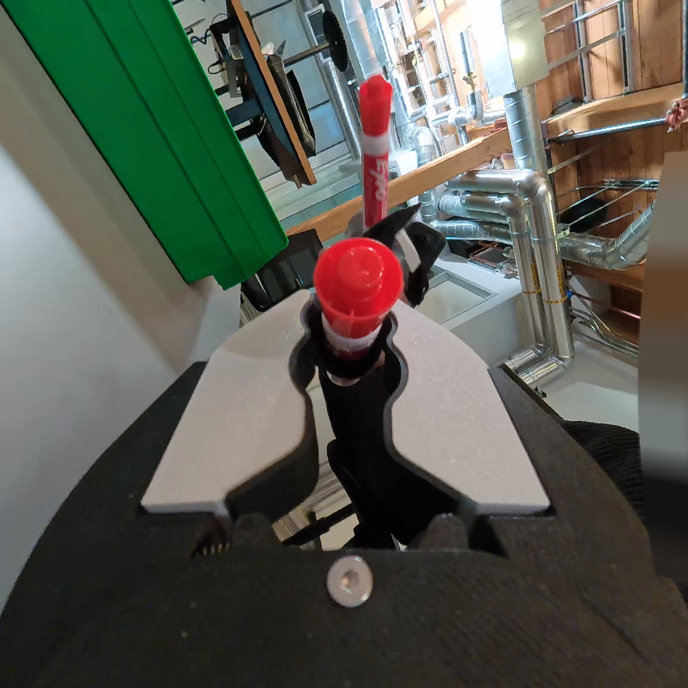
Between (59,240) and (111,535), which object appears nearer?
(111,535)

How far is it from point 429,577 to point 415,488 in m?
0.020

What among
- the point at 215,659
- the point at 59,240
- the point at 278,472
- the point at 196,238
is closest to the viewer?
the point at 215,659

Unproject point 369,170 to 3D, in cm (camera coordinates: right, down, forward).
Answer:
(1.6, -11.1, 23.2)

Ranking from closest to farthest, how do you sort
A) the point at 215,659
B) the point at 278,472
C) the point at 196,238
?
the point at 215,659
the point at 278,472
the point at 196,238

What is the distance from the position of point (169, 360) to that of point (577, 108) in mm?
3623

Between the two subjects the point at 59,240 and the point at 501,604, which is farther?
the point at 59,240

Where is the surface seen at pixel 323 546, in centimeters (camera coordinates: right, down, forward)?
(-13.6, 142.8, 277.7)

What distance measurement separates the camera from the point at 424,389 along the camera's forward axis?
87 millimetres

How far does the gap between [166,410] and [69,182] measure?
219mm

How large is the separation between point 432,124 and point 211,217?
4.285m

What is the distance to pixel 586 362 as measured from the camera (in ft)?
10.581

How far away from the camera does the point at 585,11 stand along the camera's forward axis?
2.484m

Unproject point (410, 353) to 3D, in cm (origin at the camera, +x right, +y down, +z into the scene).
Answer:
(1.8, 0.2, 9.8)

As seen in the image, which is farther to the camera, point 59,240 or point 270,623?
point 59,240

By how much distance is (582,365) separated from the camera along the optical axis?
3213 millimetres

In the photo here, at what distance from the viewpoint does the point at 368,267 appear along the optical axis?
0.267ft

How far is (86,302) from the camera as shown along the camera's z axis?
0.183 meters

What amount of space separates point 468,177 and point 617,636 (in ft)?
11.645

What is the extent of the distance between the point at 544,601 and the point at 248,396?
63mm

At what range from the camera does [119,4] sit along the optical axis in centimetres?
25.5

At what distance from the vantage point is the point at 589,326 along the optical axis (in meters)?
3.353

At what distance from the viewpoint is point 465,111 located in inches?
114.39
